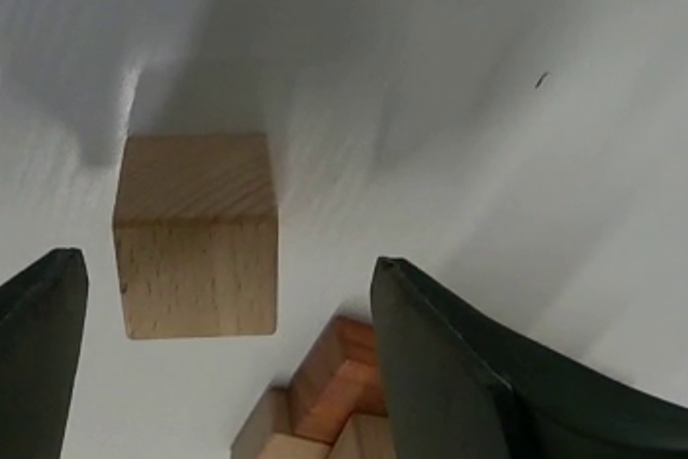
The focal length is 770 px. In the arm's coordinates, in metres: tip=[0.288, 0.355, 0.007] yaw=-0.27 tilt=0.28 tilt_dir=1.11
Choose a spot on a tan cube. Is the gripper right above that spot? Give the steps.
Tan cube: at (196, 206)
Going straight down, the gripper lands at: (221, 274)
Gap right in the image: about -0.005 m
Gap up in the image: about 0.016 m
Image right, in the arm's axes = (cos(yaw), sin(yaw)) = (cos(-0.27), sin(-0.27)) = (0.964, -0.267)
Image up, in the arm's axes = (-sin(yaw), cos(yaw)) = (0.267, 0.964)
Move = gap right * image right + gap up * image up = -0.005 * (0.964, -0.267) + 0.016 * (0.267, 0.964) = (-0.001, 0.017) m
Target = tip + move = (0.288, 0.355) + (-0.001, 0.017) = (0.287, 0.372) m
Length of the move = sqrt((-0.001)^2 + 0.017^2) = 0.017 m
Lined up (within 0.02 m)? 0.017 < 0.02, so yes
